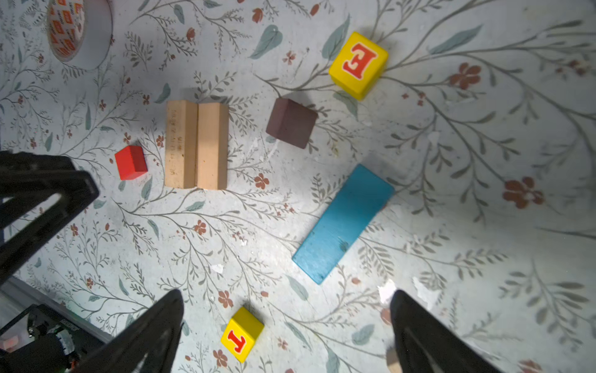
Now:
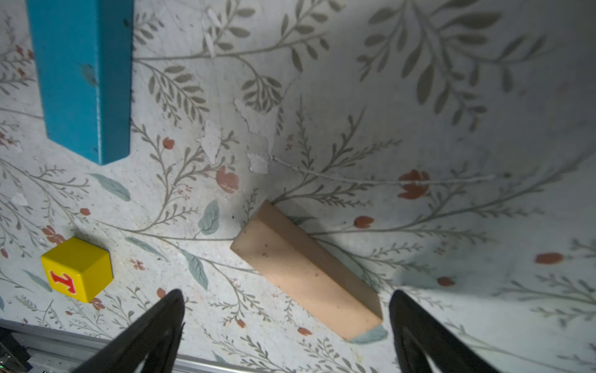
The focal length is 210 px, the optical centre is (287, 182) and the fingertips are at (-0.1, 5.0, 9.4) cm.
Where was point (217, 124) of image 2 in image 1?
[396, 284]
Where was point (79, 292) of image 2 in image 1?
[243, 353]
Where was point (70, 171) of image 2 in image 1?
[271, 268]
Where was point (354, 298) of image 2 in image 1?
out of view
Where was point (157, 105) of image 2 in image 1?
[359, 260]
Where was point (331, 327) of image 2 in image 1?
out of view
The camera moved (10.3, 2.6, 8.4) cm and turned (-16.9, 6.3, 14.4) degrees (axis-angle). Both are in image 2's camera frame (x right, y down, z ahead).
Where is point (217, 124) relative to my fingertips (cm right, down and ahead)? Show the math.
Match in image 1: (396, 284)
Lens distortion: small
With the camera's turn undone = (396, 284) rotated by (16.9, -6.3, -14.4) degrees = (374, 190)
Disparity in x = 374 − 217 = 157 px
Pixels from centre = 374 − 287 = 87 px
Depth = (focal length × move right − pixels from centre × move ahead) ÷ disparity = (210 × 10.3 − 87 × 8.4) ÷ 157 = (2163 − 730.8) ÷ 157 = 1432.2 ÷ 157 = 9.1 cm
Right of the camera = (x − centre x) × depth ÷ focal length = (217 − 287) × 9.1 ÷ 210 = -3.0 cm
Down from the camera = (y − centre y) × depth ÷ focal length = (124 − 182) × 9.1 ÷ 210 = -2.5 cm
From the fingertips = (right, down, depth) − fingertips = (-3.0, -2.5, 9.1) − (-0.1, 5.0, 9.4) = (-2.9, -7.5, -0.3) cm
Between the fingers? no
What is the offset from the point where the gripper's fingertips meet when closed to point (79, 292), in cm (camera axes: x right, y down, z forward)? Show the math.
Match in image 1: (243, 353)
Lens distortion: small
With the camera's turn undone = (243, 353) rotated by (16.9, -6.3, -14.4) degrees = (259, 277)
Disparity in x = 259 − 79 = 180 px
Pixels from centre = 259 − 287 = -28 px
Depth = (focal length × move right − pixels from centre × move ahead) ÷ disparity = (210 × 10.3 − (-28) × 8.4) ÷ 180 = (2163 − (-235.2)) ÷ 180 = 2398.2 ÷ 180 = 13.3 cm
Right of the camera ≈ -13.3 cm
Down from the camera ≈ 6.6 cm
From the fingertips = (right, down, depth) − fingertips = (-13.3, 6.6, 13.3) − (-0.1, 5.0, 9.4) = (-13.2, 1.6, 3.9) cm
Between the fingers? no
